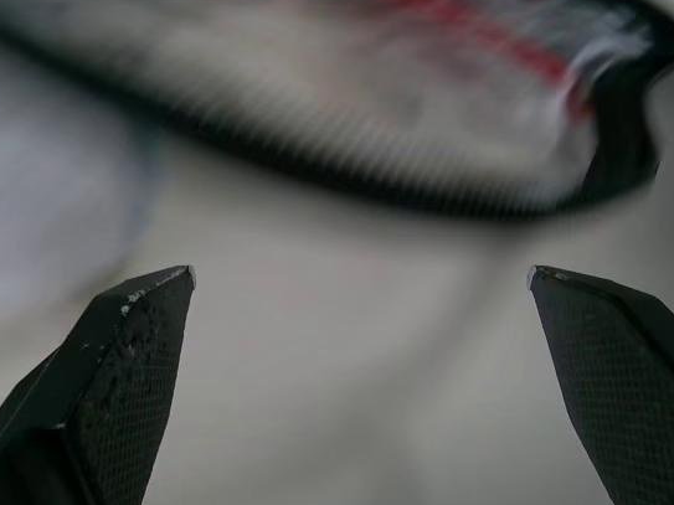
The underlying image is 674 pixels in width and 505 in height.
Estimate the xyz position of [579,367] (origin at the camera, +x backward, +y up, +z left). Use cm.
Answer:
(-8.5, -2.0, -4.1)

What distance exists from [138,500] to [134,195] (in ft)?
0.33

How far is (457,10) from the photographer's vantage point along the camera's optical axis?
8.61 inches

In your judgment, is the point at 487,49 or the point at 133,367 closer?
the point at 133,367

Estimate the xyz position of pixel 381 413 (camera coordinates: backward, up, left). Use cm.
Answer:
(-12.3, -4.0, -1.1)

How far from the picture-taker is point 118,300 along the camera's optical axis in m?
0.07

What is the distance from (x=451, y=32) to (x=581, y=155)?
0.251ft

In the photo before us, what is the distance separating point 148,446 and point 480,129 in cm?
16.1

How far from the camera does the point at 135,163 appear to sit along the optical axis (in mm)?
153

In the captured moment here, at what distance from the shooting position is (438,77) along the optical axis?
19.7cm

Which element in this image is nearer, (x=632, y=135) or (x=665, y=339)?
(x=665, y=339)

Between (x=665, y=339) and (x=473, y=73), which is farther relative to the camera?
(x=473, y=73)

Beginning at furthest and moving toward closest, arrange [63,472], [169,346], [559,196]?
[559,196] → [169,346] → [63,472]

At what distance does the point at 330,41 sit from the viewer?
0.20m

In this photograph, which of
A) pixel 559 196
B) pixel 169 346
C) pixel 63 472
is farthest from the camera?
pixel 559 196

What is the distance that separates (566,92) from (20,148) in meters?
0.21

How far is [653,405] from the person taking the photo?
2.61 inches

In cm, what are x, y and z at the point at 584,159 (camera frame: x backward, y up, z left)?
(-18.9, 3.6, -9.4)

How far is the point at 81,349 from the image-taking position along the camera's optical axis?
0.203ft

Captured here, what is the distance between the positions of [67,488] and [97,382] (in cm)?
1.3

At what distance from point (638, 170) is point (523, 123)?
0.155 ft

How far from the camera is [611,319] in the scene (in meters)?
0.08

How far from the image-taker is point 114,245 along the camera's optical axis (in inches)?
5.51
